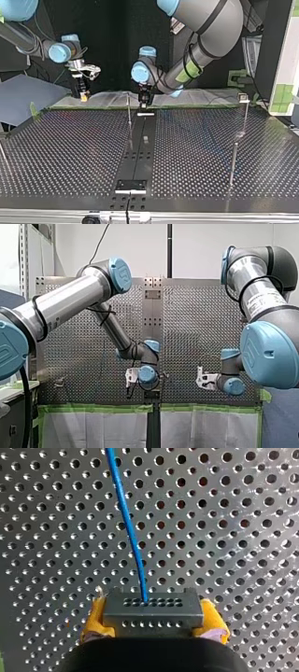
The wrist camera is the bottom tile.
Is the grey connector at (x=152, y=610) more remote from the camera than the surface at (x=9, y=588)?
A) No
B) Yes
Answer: A)
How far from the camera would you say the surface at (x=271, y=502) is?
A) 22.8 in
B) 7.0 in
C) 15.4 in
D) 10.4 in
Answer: D)
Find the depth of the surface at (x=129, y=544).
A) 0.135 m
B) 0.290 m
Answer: B)
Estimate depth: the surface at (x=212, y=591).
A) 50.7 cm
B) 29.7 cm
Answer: B)
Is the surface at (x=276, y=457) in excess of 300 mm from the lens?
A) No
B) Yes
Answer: A)
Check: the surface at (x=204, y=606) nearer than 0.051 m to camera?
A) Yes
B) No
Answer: B)
